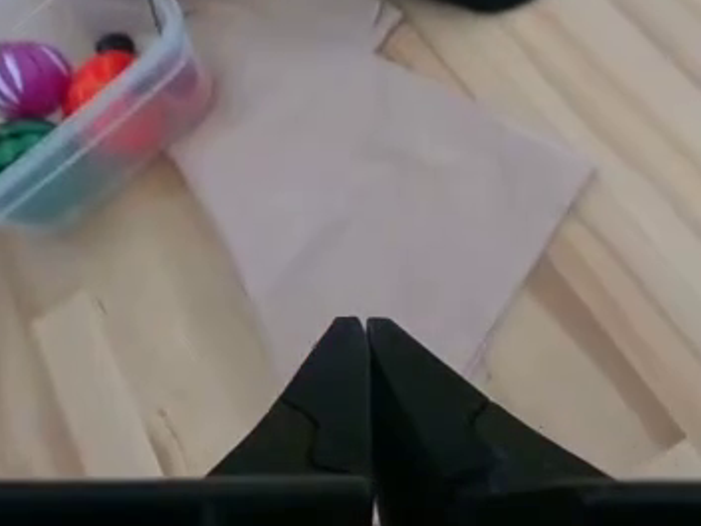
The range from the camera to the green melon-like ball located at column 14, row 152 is 35.1cm.
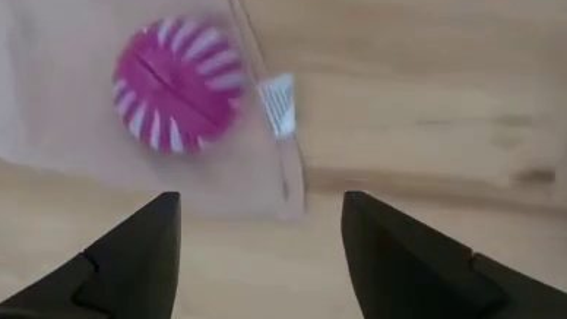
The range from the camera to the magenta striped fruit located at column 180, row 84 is 18.3cm.
